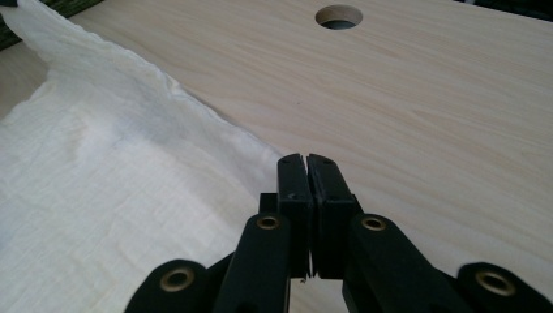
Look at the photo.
In camera coordinates, the spot at pixel 284,226 has a depth of 70 millimetres.
In this image, the depth of the spot at pixel 446,20 is roughly 274 millimetres.
The spot at pixel 344,137 has a depth from the camera of 205 millimetres.
Between the spot at pixel 374,206 and the spot at pixel 341,204, the one lying at greater depth is the spot at pixel 374,206.
